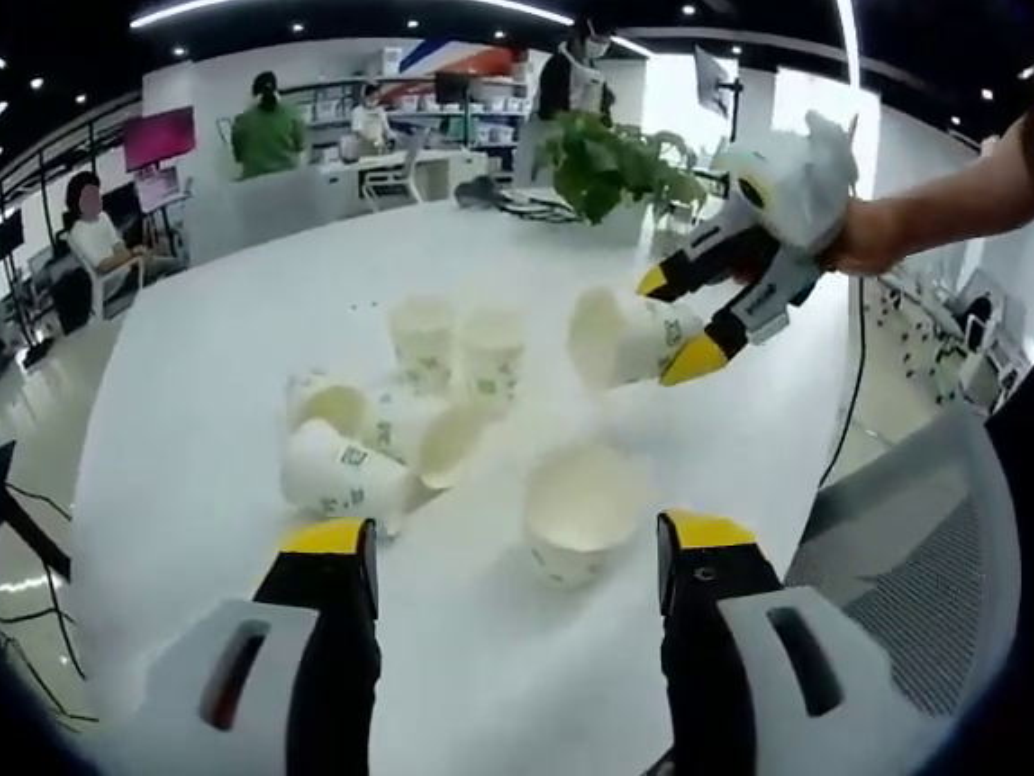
**How wide is the paper cup at 624,335 from the gripper's point of view?
a) 7.4 cm
b) 4.4 cm**
a

**nearer the camera? the leafy plant at 607,164 or the paper cup at 624,335
a) the paper cup
b) the leafy plant**
a

**Could you tell me how far apart the leafy plant at 607,164 and the paper cup at 624,335 really are?
a) 58.3 cm
b) 87.8 cm
c) 25.7 cm
d) 38.7 cm**
a

